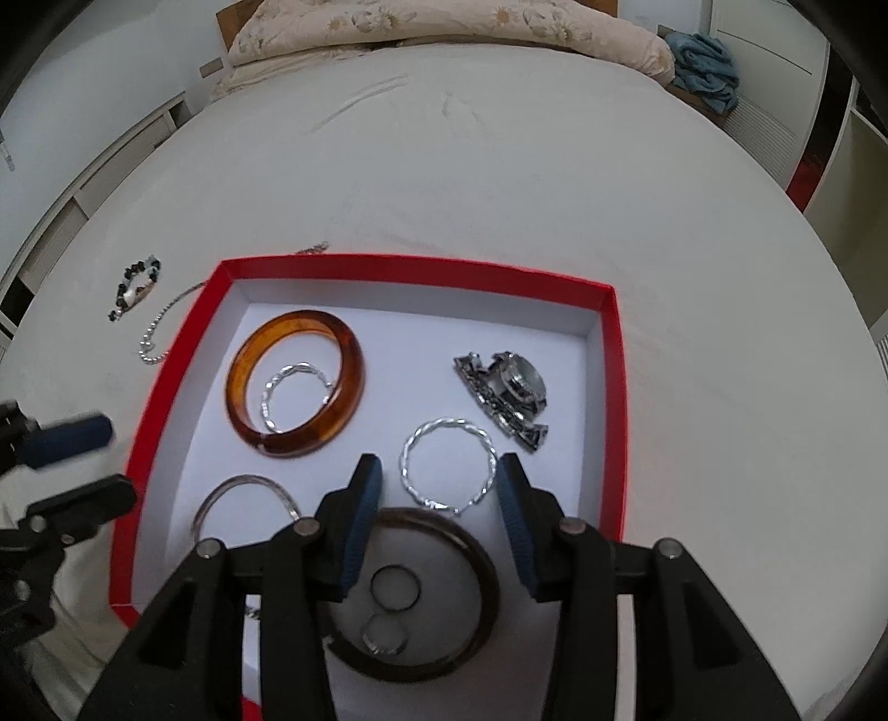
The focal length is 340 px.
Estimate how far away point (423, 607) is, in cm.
11.0
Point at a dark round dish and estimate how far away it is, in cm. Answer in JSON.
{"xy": [444, 627], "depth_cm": 10.5}
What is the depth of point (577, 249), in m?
0.194
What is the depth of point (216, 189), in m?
0.302
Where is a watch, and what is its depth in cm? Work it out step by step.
Position in the image: (508, 397)
Edge pixels: (485, 412), (538, 372)
Span in the image = sqrt((538 - 485)^2 + (412 - 372)^2) = 66 px
Physical span: about 2.8 cm
Distance from the camera = focal length * physical span / span in the image = 340 * 2.8 / 66 = 14.4 cm
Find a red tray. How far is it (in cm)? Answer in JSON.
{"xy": [608, 389], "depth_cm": 11.7}
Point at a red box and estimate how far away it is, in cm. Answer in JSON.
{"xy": [609, 355], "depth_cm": 12.1}
